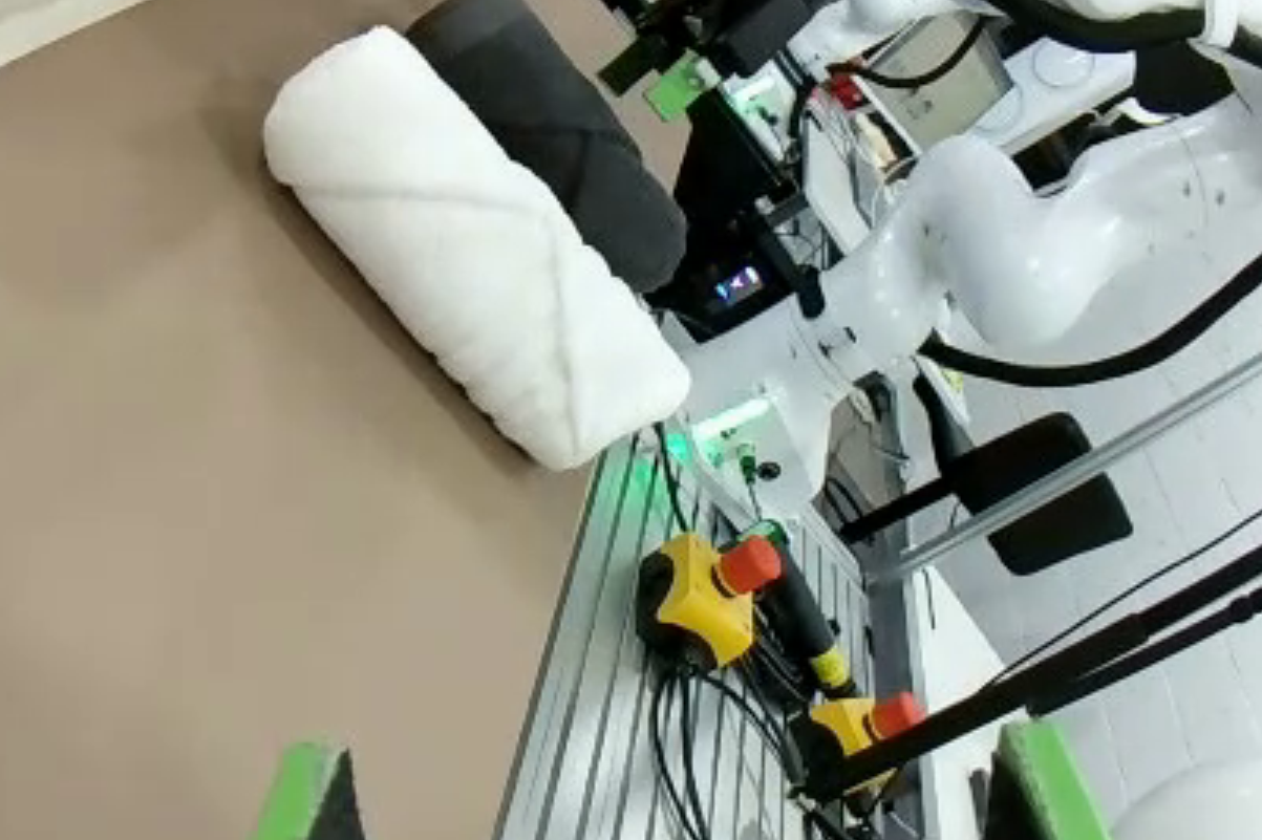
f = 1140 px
Would the white towel at x=461, y=240 make it through a 4 inches-wide passage? Write 1 for yes and 0 for no.

1

Tell me how long the white towel at x=461, y=240 is, end to end. Roughly is fine. Tell me briefly.

Maybe 8 inches.

